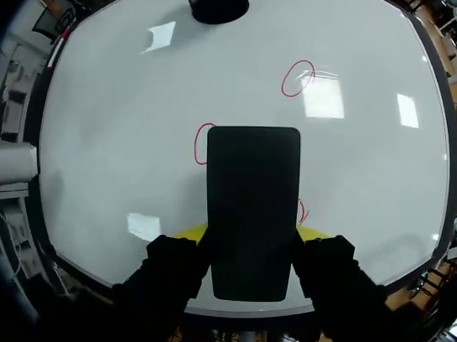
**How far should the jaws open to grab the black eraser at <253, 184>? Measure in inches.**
1.8

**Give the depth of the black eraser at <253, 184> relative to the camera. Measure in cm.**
8.6

